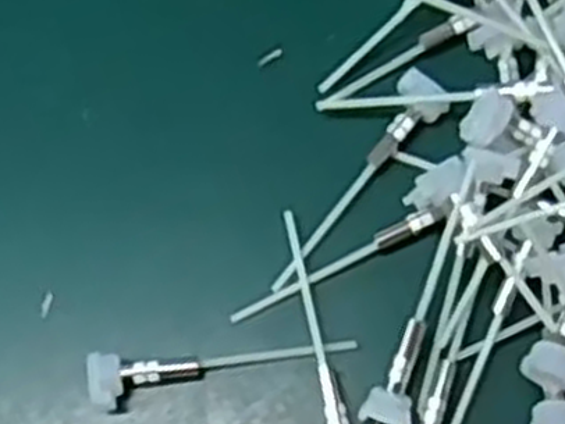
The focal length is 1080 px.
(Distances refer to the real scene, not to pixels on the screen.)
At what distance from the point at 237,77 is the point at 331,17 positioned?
40mm

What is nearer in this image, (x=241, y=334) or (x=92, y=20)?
(x=241, y=334)

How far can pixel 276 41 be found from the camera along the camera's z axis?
0.39m

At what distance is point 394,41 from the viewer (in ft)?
1.24

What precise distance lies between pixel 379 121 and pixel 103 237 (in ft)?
0.34

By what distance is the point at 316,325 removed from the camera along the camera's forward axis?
352 millimetres

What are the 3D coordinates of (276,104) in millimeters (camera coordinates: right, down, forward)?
(-2, -38, 383)

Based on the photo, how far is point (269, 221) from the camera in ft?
1.20

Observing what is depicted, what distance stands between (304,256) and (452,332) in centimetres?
5.6

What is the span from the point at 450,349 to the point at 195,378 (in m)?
0.08

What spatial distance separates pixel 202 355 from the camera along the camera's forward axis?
0.36m

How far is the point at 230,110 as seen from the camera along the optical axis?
386 mm

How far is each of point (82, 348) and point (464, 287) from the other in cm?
12.8

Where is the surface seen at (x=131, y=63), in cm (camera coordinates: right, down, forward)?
(-5.5, -5.4, 39.7)

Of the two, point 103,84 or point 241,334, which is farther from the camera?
point 103,84

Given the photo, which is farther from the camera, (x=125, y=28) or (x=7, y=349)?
(x=125, y=28)

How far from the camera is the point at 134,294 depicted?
368 mm

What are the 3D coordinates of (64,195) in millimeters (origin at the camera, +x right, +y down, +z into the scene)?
(-75, -6, 380)

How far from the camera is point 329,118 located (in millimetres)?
375

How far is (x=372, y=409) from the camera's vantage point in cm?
33.4

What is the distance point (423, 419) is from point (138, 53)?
0.17m
